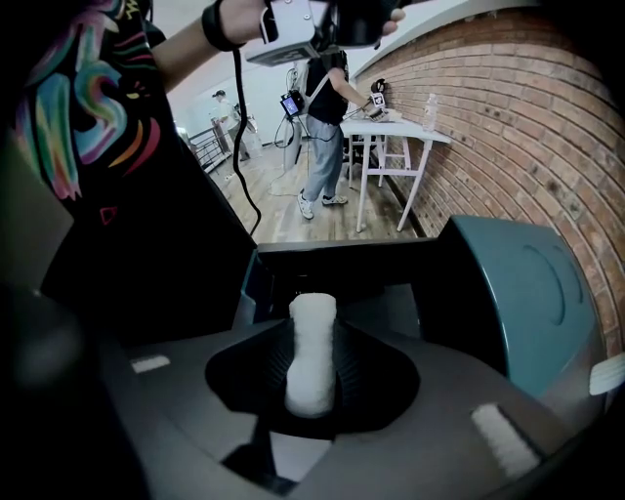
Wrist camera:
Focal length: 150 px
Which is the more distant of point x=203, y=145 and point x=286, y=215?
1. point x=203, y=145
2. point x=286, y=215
1

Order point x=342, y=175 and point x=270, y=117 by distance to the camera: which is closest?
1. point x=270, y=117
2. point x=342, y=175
2

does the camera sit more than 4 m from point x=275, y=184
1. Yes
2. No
2

